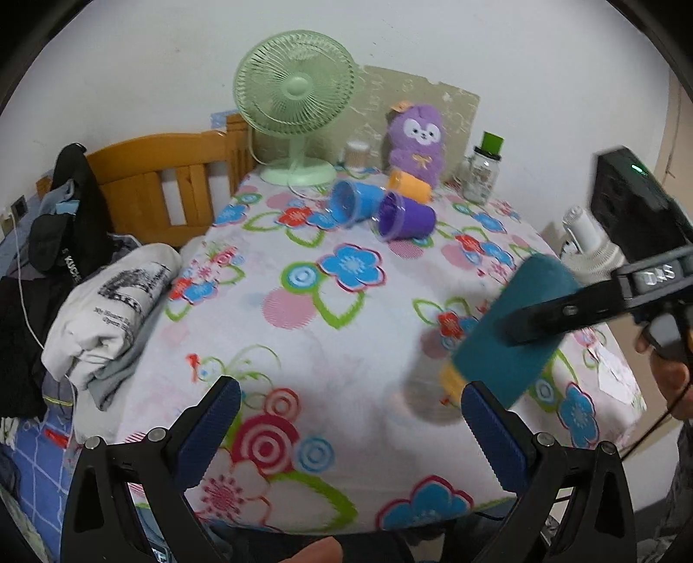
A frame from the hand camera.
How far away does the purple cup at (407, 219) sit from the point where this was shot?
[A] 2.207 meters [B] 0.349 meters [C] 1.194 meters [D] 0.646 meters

B

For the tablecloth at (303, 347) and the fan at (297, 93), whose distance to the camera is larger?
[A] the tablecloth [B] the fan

B

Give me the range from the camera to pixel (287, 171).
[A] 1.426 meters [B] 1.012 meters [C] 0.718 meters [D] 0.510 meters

D

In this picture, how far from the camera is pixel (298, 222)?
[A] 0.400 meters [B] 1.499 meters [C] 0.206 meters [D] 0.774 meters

A

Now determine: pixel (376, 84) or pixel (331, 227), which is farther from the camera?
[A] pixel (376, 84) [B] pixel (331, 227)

A

